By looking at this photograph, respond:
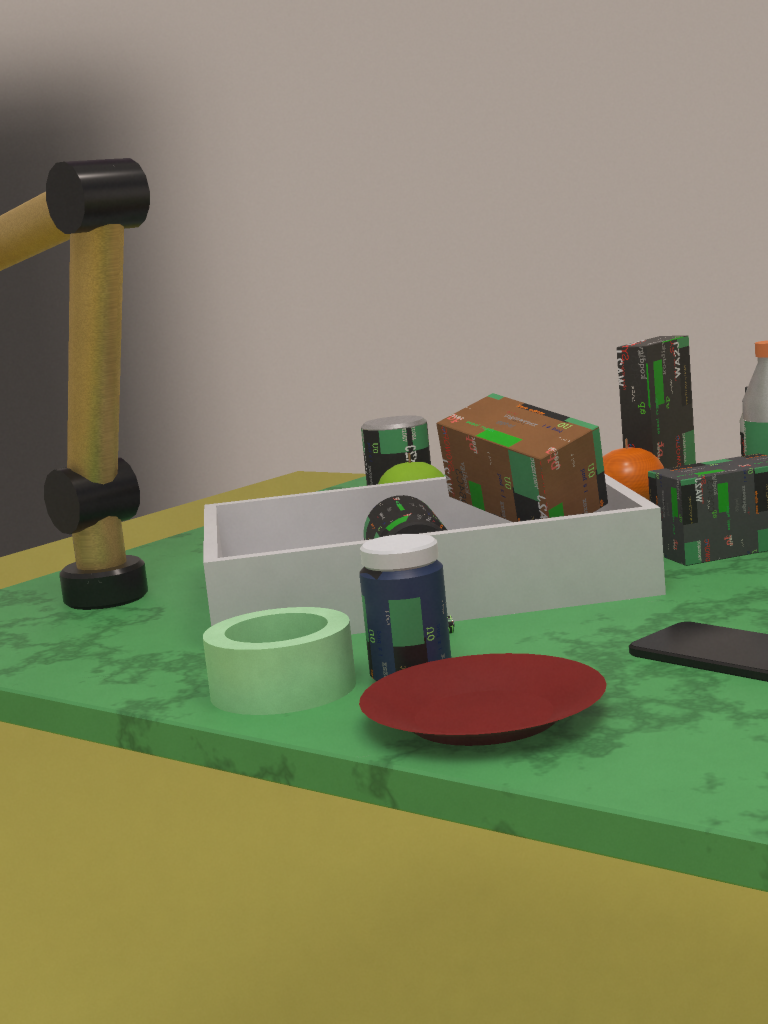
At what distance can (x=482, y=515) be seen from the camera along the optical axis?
4.827 ft

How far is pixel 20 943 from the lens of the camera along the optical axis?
2.774 meters

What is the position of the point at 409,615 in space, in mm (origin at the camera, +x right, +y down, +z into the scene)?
(18, 73, 1050)

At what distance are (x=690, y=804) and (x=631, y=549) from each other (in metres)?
0.437

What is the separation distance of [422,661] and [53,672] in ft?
1.070

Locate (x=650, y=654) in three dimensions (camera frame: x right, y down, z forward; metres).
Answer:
(0.193, 0.103, 1.075)

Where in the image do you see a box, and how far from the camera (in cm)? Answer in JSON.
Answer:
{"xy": [712, 508], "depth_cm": 133.0}

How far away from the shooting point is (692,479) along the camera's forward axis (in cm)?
132.0

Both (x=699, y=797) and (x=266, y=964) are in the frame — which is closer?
(x=699, y=797)

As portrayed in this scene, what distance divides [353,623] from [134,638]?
0.650 ft

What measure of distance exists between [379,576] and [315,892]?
1943 mm

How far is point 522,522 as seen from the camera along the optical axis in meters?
1.227

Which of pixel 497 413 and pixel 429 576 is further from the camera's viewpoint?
pixel 497 413

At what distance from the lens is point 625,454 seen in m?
1.528

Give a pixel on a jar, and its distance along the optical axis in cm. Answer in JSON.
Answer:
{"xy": [403, 603], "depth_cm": 104.8}

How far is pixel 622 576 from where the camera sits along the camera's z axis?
123.8 cm

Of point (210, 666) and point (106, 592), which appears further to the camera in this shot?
point (106, 592)

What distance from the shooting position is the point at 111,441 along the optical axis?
4.490 ft

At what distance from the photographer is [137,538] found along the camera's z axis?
6415mm
